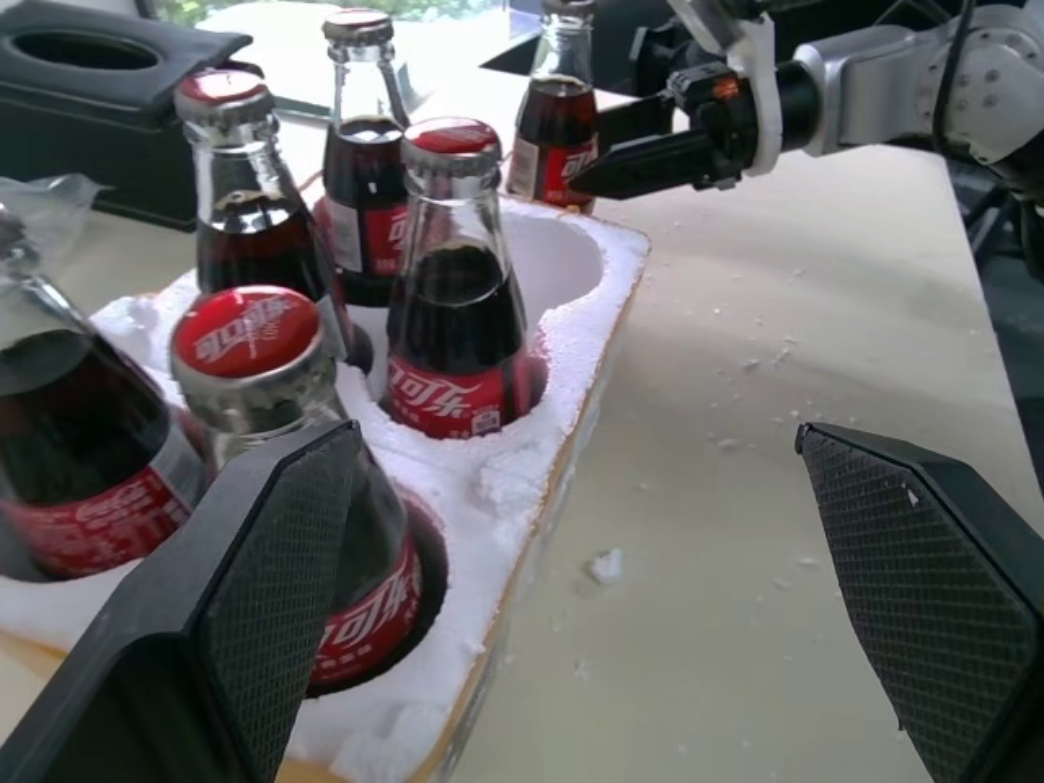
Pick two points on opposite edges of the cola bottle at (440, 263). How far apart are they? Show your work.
Actual span: about 9.8 cm
Opposite edges: (416, 125), (470, 435)
Span in the image = sqrt((470 - 416)^2 + (435 - 125)^2) = 315 px
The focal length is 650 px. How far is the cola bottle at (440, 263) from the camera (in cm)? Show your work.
Depth = focal length * actual span / span in the image = 650 * 9.8 / 315 = 20.2 cm
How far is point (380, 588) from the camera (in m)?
0.155
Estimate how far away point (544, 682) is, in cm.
24.4
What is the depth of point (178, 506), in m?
0.183
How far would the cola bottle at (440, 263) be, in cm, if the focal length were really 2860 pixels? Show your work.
Depth = focal length * actual span / span in the image = 2860 * 9.8 / 315 = 89.0 cm
